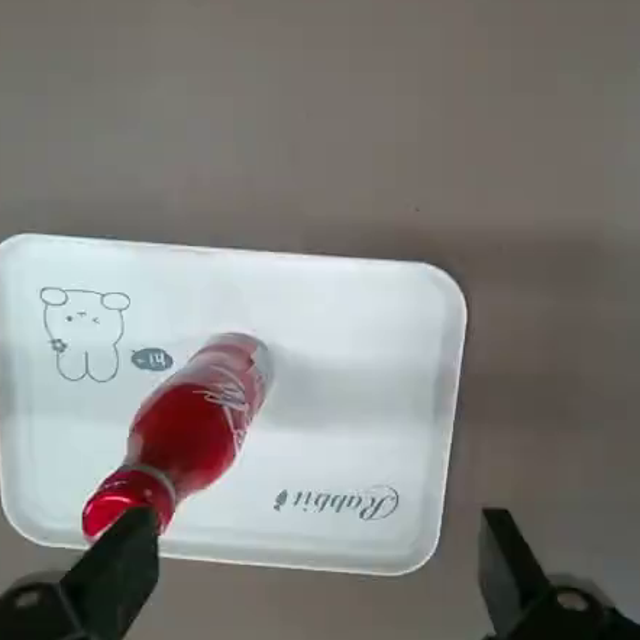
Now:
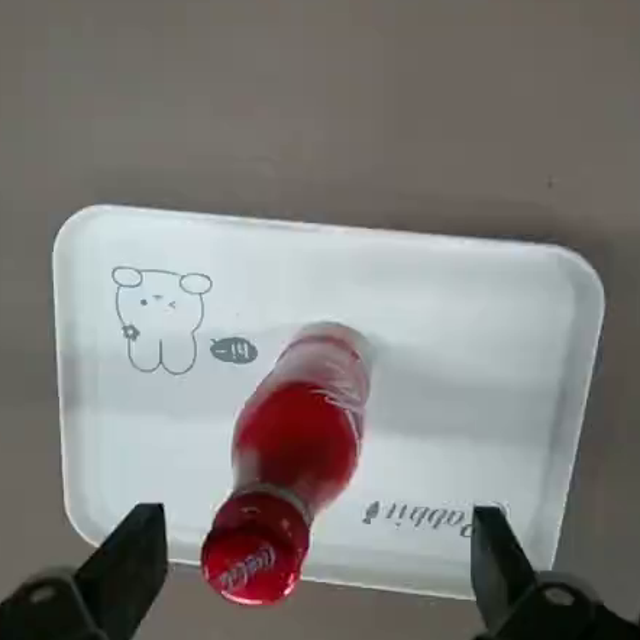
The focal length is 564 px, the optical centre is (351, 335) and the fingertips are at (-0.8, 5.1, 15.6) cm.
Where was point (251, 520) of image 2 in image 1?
[117, 490]
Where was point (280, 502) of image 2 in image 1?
[148, 477]
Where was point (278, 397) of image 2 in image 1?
[167, 396]
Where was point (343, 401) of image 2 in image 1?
[222, 399]
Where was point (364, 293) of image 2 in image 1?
[263, 306]
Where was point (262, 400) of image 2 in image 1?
[155, 399]
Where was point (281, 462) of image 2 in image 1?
[159, 447]
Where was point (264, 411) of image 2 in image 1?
[153, 408]
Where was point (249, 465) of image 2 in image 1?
[135, 451]
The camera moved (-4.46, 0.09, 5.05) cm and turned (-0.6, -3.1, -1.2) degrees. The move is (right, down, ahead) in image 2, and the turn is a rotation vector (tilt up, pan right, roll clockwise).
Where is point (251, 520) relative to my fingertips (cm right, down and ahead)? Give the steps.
In image 1: (117, 490)
Lens distortion: small
Corrected for the turn = (117, 490) rotated by (0.6, 3.1, 1.2) degrees = (150, 476)
Shift in x = 150 − 251 = -101 px
Pixels from centre = 150 − 351 = -201 px
Depth = (focal length × move right − pixels from centre × move ahead) ÷ shift = (564 × (-4.46) − (-201) × 5.05) ÷ (-101) = (-2515.44 − (-1015.05)) ÷ (-101) = -1500.39 ÷ (-101) = 14.9 cm
Right of the camera = (x − centre x) × depth ÷ focal length = (251 − 351) × 14.9 ÷ 564 = -2.6 cm
Down from the camera = (y − centre y) × depth ÷ focal length = (520 − 335) × 14.9 ÷ 564 = 4.9 cm
Offset = (right, down, depth) − fingertips = (-2.6, 4.9, 14.9) − (-0.8, 5.1, 15.6) = (-1.8, -0.2, -0.7) cm
Is that point where the fingertips would close? yes
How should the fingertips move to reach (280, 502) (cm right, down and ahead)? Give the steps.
In image 1: (148, 477)
Lens distortion: small
Corrected for the turn = (148, 477) rotated by (0.6, 3.1, 1.2) degrees = (180, 464)
Shift in x = 180 − 280 = -100 px
Pixels from centre = 180 − 351 = -171 px
Depth = (focal length × move right − pixels from centre × move ahead) ÷ shift = (564 × (-4.46) − (-171) × 5.05) ÷ (-100) = (-2515.44 − (-863.55)) ÷ (-100) = -1651.89 ÷ (-100) = 16.5 cm
Right of the camera = (x − centre x) × depth ÷ focal length = (280 − 351) × 16.5 ÷ 564 = -2.1 cm
Down from the camera = (y − centre y) × depth ÷ focal length = (502 − 335) × 16.5 ÷ 564 = 4.9 cm
Offset = (right, down, depth) − fingertips = (-2.1, 4.9, 16.5) − (-0.8, 5.1, 15.6) = (-1.3, -0.2, 0.9) cm
Is that point where the fingertips would close? maybe
